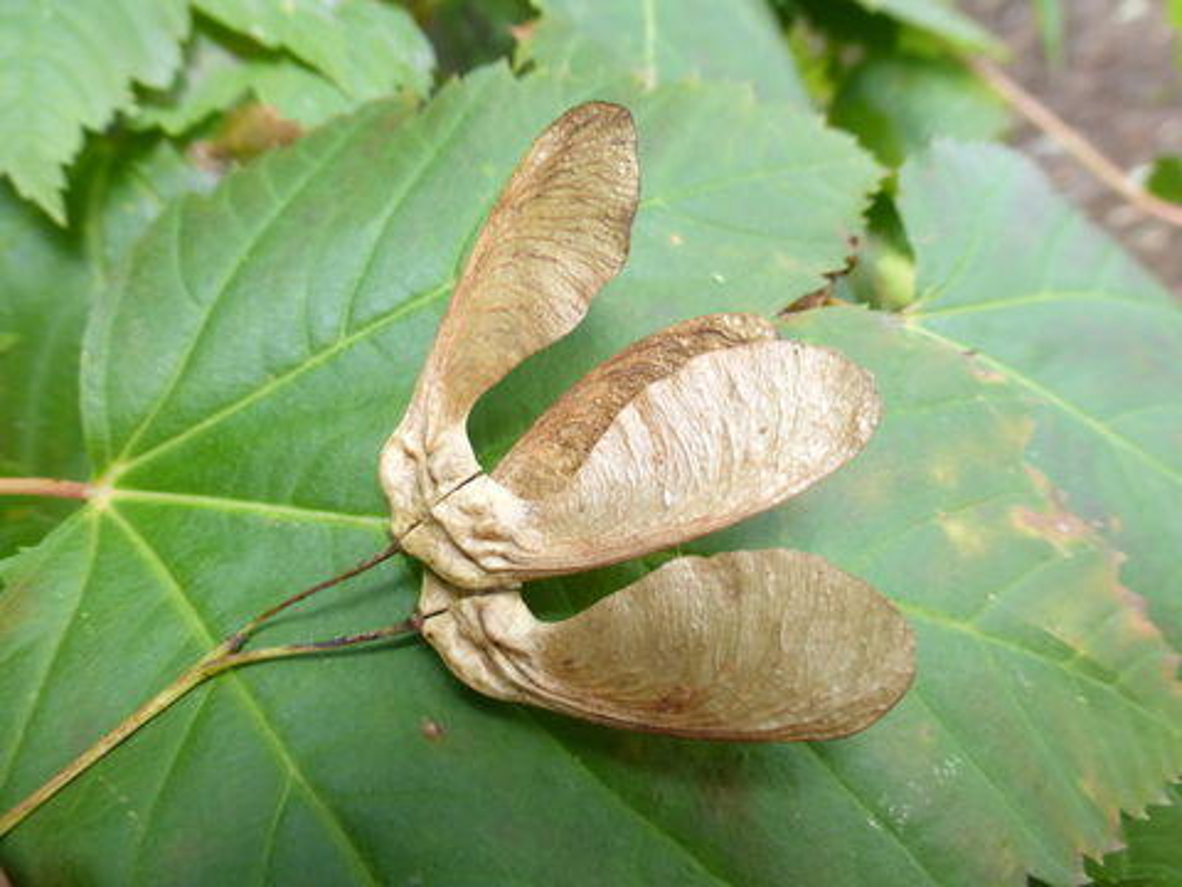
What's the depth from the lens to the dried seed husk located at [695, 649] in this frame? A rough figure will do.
5 inches.
